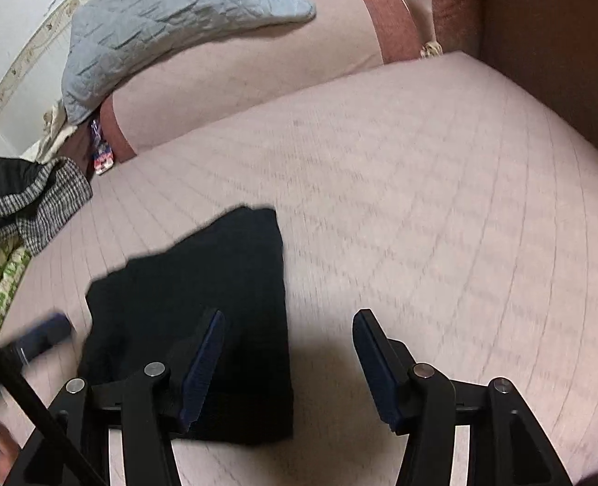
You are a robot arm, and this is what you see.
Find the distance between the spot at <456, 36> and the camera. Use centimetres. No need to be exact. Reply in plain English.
The camera sees the spot at <456, 36> at a depth of 43 cm.
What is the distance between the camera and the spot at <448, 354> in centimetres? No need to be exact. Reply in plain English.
The camera's distance to the spot at <448, 354> comes out to 16 cm.
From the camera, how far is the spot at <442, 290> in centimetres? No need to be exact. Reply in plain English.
From the lens, the spot at <442, 290> is about 19 cm away.
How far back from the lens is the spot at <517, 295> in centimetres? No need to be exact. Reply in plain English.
The spot at <517, 295> appears at a camera distance of 16 cm.
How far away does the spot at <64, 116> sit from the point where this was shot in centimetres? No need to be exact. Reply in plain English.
The spot at <64, 116> appears at a camera distance of 53 cm.
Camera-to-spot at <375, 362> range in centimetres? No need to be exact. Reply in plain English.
From the lens, the spot at <375, 362> is about 9 cm away.
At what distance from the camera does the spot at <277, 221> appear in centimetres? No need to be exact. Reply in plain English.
Relative to the camera, the spot at <277, 221> sits at a depth of 29 cm.
